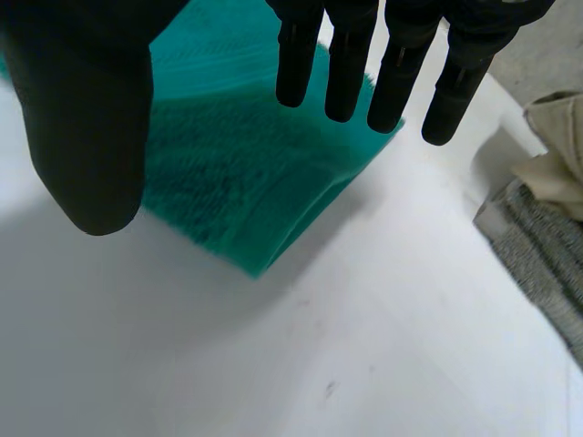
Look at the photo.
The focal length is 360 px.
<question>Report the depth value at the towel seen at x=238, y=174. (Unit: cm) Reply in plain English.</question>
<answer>The camera is separated from the towel seen at x=238, y=174 by 16.5cm.</answer>
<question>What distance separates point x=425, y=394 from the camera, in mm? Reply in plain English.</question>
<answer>Point x=425, y=394 is at a depth of 161mm.</answer>
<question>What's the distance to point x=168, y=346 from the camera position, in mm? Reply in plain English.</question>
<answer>In this image, the depth of point x=168, y=346 is roughly 117mm.</answer>
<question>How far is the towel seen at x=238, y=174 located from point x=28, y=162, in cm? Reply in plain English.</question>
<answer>The direct distance between the towel seen at x=238, y=174 and point x=28, y=162 works out to 7.9cm.</answer>
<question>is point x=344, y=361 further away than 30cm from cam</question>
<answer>no</answer>
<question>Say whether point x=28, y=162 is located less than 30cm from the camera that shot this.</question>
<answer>yes</answer>
